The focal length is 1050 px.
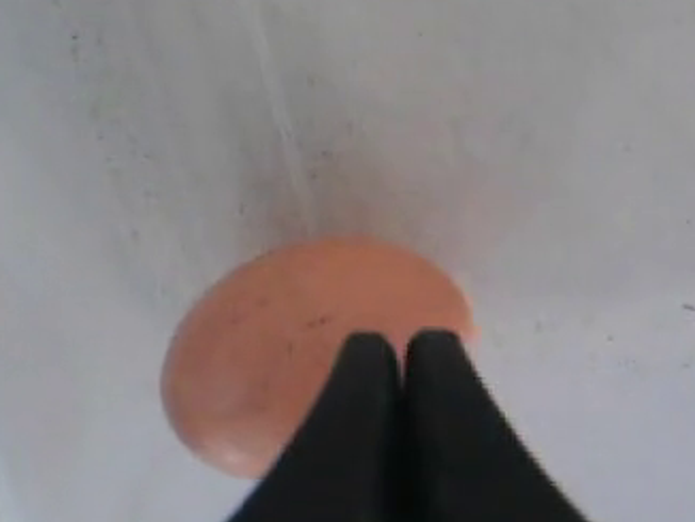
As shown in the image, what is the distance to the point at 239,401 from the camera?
0.171m

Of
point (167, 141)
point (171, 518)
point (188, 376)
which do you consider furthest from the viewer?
point (171, 518)

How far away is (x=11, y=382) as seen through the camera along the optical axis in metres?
0.237

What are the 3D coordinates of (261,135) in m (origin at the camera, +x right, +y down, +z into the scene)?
(-0.017, -0.024, 0.201)

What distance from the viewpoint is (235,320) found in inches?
6.81

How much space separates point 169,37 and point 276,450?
0.079 meters

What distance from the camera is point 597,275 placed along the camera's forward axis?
199 millimetres

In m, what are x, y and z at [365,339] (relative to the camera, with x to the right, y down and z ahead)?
(0.002, 0.009, 0.117)

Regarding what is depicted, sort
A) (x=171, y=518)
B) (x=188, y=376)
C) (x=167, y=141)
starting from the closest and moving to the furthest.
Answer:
(x=188, y=376)
(x=167, y=141)
(x=171, y=518)

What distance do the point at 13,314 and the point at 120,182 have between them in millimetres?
40

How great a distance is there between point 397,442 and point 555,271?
0.357ft

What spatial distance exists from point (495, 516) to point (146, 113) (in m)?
0.139

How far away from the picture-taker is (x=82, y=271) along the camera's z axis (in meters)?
0.221

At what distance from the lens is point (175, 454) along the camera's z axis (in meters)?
0.236

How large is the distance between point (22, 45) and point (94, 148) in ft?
0.078

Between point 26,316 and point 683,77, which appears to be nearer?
point 683,77

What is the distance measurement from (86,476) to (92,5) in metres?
0.106

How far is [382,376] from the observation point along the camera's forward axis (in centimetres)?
10.6

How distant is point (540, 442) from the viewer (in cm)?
21.7

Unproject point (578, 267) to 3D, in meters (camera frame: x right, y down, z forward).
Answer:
(0.044, 0.001, 0.199)

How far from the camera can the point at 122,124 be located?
0.205m

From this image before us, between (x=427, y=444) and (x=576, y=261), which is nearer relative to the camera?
(x=427, y=444)

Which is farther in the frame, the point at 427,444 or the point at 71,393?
the point at 71,393
